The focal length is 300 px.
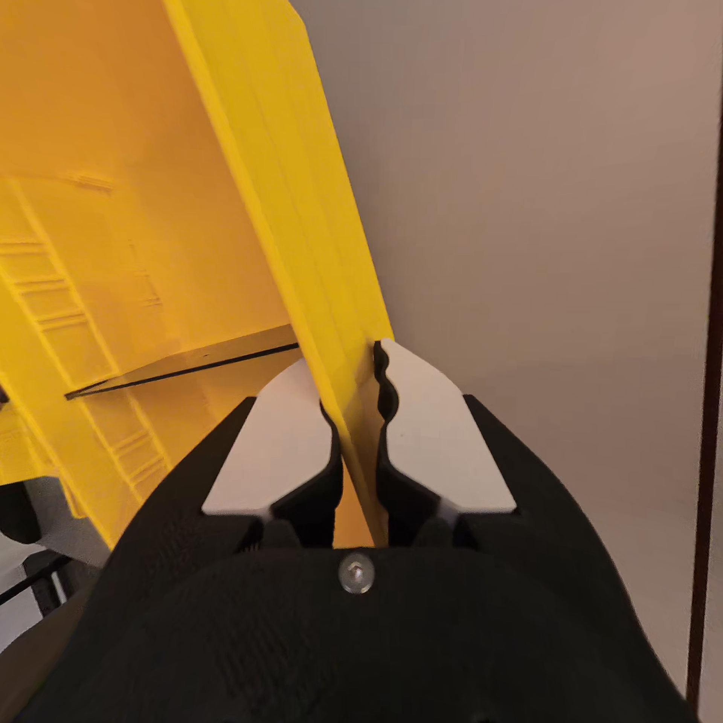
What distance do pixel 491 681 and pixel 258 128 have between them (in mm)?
125

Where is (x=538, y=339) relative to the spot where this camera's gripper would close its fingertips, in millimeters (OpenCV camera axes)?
(103, -6, 29)

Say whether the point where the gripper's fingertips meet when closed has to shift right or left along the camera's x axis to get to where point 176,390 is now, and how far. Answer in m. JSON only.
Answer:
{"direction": "left", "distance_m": 0.143}

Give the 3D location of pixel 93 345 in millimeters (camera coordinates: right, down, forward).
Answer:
(-179, -10, 203)

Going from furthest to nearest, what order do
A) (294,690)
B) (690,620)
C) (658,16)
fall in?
(690,620)
(658,16)
(294,690)

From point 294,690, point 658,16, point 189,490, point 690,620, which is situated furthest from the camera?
point 690,620

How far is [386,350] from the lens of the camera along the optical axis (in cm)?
11.7

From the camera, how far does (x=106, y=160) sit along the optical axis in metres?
0.191

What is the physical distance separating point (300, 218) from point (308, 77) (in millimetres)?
77

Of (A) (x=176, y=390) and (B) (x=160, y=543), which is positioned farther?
(A) (x=176, y=390)

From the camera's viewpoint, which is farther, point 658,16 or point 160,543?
point 658,16

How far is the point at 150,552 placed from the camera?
56 mm

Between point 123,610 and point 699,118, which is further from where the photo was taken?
point 699,118

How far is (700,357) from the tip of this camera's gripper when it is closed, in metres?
0.168

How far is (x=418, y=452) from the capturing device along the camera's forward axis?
0.077 meters

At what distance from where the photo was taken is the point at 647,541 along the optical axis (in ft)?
0.577

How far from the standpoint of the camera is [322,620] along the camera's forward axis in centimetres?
4.5

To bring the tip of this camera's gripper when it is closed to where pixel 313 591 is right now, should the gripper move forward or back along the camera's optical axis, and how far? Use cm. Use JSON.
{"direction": "back", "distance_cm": 9.7}

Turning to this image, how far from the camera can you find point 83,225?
199 millimetres

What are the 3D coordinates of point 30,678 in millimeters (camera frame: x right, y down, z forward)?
(-373, 357, 342)

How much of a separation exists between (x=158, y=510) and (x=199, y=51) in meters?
0.103

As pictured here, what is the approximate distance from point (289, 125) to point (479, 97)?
12.0cm

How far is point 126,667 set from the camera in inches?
1.61

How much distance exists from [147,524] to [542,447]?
200 millimetres

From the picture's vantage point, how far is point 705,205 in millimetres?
137

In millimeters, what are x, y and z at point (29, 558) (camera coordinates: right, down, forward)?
(-1473, 872, 1345)

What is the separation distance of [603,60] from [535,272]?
0.309ft
